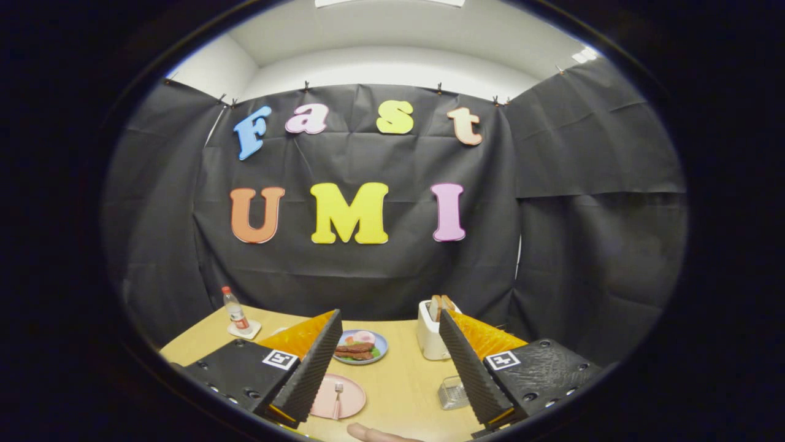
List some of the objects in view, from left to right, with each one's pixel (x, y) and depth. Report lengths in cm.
- orange letter: [241, 198]; 74.9 cm
- blue letter: [250, 130]; 73.3 cm
- yellow letter: [366, 209]; 86.3 cm
- yellow letter: [395, 118]; 88.2 cm
- white toaster: [432, 345]; 46.4 cm
- bread slice: [435, 307]; 57.6 cm
- orange letter: [463, 120]; 92.2 cm

